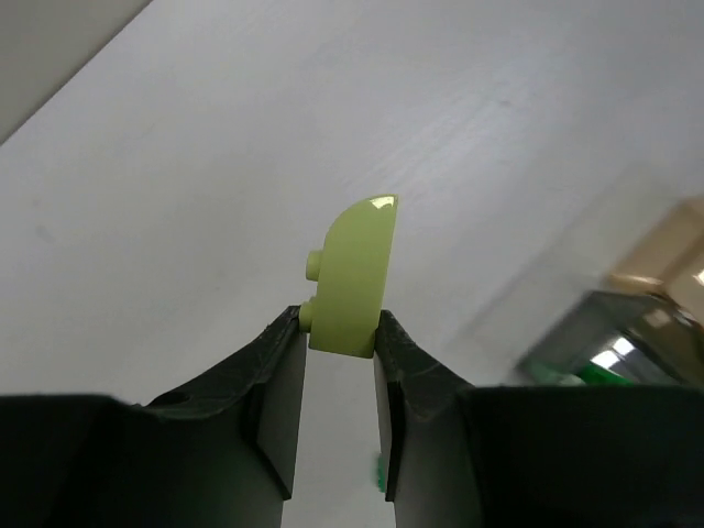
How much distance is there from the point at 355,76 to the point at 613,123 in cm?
16.9

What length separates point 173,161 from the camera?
0.295m

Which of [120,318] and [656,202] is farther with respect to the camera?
[120,318]

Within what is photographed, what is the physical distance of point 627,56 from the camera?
0.270 meters

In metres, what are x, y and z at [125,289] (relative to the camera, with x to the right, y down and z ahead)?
(-0.162, 0.014, 0.303)

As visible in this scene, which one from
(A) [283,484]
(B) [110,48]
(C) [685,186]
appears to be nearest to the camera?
(A) [283,484]

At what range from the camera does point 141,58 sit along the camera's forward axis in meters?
0.293

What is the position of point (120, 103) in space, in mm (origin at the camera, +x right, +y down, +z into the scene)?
(-163, -115, 296)

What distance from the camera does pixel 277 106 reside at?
0.288 meters

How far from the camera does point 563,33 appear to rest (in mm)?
273

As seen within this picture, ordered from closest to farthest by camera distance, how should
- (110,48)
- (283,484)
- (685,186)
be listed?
(283,484)
(685,186)
(110,48)

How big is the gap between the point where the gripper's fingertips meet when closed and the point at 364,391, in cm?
16.0

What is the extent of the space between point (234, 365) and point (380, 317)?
0.051 m

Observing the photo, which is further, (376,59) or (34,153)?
(34,153)

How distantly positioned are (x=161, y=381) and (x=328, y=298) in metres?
0.226

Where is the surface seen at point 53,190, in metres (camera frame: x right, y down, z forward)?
(-0.215, -0.056, 0.303)

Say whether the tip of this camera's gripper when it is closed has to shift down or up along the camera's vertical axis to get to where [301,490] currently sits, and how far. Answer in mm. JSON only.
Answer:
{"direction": "down", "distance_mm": 138}

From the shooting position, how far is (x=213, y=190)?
0.966 ft

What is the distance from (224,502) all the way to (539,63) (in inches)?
11.91

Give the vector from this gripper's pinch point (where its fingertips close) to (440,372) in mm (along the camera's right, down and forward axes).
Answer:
(23, 5, -61)

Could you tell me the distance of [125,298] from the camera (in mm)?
303

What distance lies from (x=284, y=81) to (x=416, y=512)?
0.282 meters

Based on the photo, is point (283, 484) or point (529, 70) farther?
point (529, 70)

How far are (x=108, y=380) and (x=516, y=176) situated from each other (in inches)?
12.48

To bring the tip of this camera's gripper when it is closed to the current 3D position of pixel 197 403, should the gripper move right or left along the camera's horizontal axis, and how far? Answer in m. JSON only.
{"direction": "left", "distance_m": 0.020}

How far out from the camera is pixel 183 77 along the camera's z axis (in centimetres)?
29.2

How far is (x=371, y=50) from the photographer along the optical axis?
28.2cm
